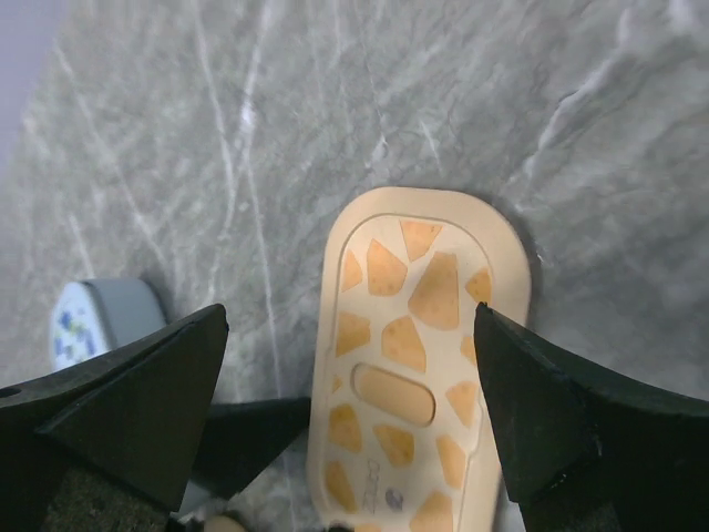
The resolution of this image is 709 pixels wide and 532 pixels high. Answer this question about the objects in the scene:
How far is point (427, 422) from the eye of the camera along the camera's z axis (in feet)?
0.627

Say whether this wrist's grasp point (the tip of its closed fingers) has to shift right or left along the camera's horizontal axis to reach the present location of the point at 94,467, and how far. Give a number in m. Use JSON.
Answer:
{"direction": "left", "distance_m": 0.043}

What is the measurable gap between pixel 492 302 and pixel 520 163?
56 mm

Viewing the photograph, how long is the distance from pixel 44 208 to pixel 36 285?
3.86 inches

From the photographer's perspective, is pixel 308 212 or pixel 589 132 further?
pixel 308 212

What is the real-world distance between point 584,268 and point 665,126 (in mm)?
53

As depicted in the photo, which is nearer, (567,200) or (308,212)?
(567,200)

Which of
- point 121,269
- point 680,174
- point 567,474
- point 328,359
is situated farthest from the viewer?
point 121,269

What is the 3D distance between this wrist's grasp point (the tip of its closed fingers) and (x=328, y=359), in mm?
83

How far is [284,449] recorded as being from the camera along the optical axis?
0.242 m

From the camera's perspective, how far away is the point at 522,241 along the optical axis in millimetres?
173

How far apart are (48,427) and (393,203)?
15.3 cm

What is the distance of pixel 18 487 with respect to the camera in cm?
6.3

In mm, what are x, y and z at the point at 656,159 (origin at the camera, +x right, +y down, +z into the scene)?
(98, -35, 144)

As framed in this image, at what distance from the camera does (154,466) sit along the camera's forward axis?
0.100 metres

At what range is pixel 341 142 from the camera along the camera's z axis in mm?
225

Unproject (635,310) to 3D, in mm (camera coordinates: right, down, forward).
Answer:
(95, 16, 150)

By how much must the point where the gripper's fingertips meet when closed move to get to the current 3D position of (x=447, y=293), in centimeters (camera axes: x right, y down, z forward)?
(4.0, -0.6, 3.3)

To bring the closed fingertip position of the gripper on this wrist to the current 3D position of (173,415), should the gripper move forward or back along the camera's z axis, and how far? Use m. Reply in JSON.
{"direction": "back", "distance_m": 0.040}

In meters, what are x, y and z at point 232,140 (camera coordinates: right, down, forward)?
(-0.084, -0.079, 0.279)

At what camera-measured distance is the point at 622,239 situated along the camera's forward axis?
5.97 inches

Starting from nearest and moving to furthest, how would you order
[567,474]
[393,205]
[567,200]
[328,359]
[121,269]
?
[567,474]
[567,200]
[393,205]
[328,359]
[121,269]

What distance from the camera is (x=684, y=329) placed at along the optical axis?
14.2 centimetres

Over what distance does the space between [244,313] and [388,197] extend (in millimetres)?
135

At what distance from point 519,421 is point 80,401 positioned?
0.094 metres

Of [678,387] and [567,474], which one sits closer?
[567,474]

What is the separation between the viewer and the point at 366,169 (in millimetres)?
216
